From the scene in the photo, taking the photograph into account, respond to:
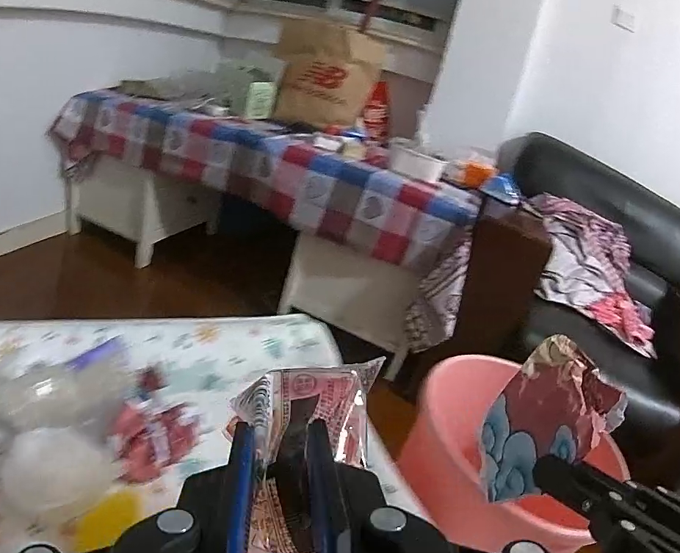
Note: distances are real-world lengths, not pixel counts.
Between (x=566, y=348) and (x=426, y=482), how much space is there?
6.24 inches

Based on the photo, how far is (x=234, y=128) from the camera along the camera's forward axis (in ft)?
3.799

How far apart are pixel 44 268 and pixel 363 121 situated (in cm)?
123.3

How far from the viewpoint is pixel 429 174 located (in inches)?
48.29

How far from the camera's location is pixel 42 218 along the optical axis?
1351mm

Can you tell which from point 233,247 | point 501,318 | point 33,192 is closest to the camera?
point 501,318

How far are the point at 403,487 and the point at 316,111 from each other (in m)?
1.294

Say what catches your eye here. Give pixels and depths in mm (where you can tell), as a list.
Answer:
- clear bottle (42,397)
- bucket (440,425): 318 mm
- checkered-cloth table (286,168): 1115 mm
- black sofa (650,213): 1292 mm

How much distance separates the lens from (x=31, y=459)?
0.177 metres

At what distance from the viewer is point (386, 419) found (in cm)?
109.1

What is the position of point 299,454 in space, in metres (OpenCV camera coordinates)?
(-0.010, 0.048, 0.116)

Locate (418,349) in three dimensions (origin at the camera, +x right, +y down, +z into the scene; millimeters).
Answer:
(195, 178, 1098)

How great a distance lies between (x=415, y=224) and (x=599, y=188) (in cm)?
76.6

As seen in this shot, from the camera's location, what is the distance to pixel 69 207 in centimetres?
143.5

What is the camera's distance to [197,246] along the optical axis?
66.03 inches

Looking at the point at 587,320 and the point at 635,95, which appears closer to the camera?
the point at 587,320

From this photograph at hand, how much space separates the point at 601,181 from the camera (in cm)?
133.8

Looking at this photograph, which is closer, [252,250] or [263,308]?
[263,308]
